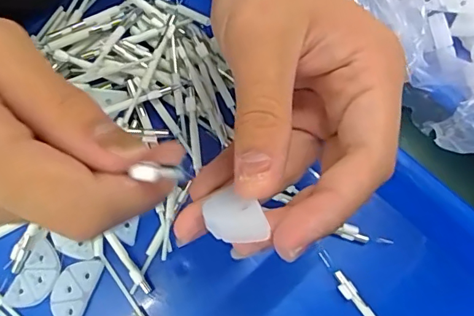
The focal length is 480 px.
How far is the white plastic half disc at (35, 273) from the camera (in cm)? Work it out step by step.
Edges: (51, 243), (10, 307)
Physical size ≈ 4.1 cm
Size in pixels = √((51 - 10)² + (307 - 243)²) = 76 px
Distance = focal length · physical size / size in pixels = 480 · 4.1 / 76 = 25.9 cm
